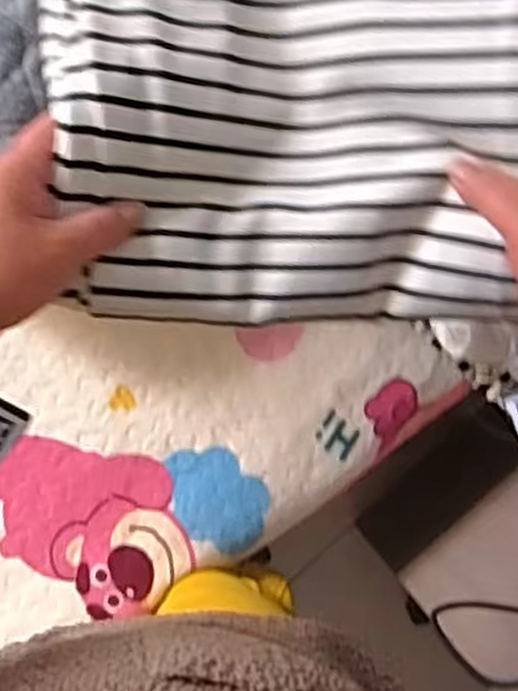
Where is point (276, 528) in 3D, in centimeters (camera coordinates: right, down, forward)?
(2.1, 20.5, 90.0)

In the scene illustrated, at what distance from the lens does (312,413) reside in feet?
2.915

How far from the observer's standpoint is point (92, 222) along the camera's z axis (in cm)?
40.2

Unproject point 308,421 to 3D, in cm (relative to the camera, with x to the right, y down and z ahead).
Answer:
(5.6, 8.4, 88.8)

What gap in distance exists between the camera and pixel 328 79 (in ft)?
1.417

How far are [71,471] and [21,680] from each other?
0.515 meters

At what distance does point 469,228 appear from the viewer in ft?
1.376

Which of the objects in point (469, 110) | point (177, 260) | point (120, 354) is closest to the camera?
point (469, 110)

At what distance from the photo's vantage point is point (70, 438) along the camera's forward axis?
2.877 feet

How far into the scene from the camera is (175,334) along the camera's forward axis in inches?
34.81

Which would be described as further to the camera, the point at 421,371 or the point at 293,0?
the point at 421,371

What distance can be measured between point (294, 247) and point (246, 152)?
0.058m

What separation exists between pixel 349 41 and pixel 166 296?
0.551ft

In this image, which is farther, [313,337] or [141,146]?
[313,337]

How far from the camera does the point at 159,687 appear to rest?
0.360 m

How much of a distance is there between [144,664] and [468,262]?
0.256 metres

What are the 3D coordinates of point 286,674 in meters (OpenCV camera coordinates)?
(0.013, 0.156, 0.378)

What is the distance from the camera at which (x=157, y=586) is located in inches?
34.37

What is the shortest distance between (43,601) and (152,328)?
31.4cm

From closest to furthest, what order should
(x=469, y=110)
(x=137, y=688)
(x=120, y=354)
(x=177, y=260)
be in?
(x=137, y=688)
(x=469, y=110)
(x=177, y=260)
(x=120, y=354)

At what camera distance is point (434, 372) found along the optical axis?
0.896 metres

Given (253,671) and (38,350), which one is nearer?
(253,671)

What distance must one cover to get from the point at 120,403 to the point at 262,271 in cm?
47.4
